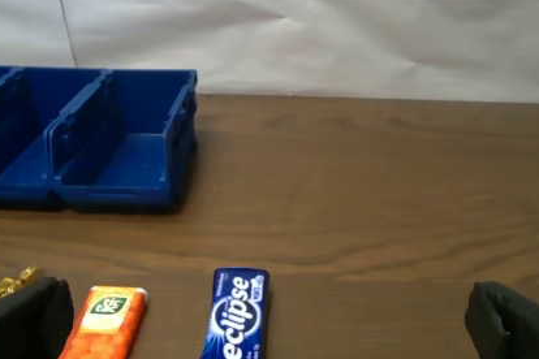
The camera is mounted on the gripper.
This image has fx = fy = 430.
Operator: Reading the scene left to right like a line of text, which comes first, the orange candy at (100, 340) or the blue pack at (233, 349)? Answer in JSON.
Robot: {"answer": "the orange candy"}
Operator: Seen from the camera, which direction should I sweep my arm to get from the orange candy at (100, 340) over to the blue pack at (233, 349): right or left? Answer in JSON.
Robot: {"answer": "right"}
